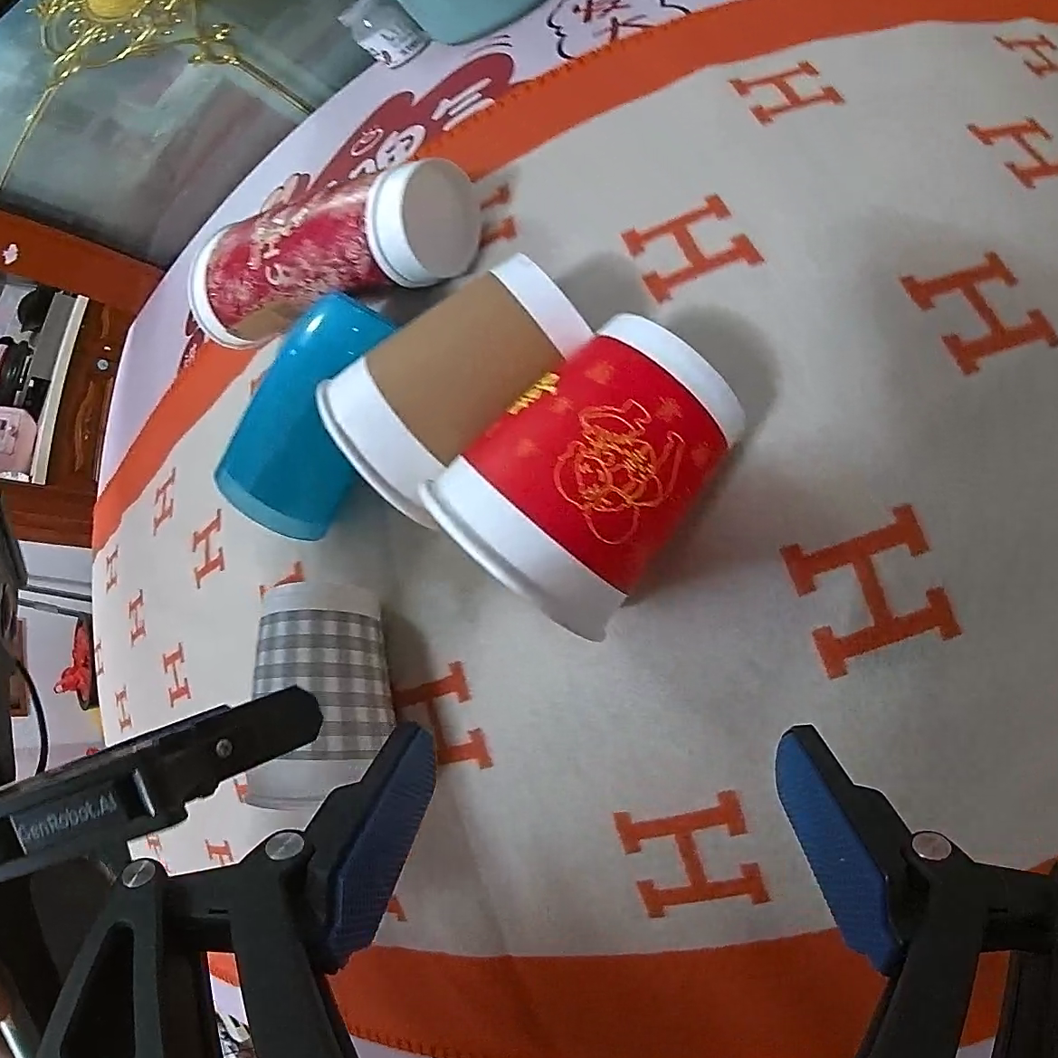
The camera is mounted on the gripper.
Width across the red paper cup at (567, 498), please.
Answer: 5.6 cm.
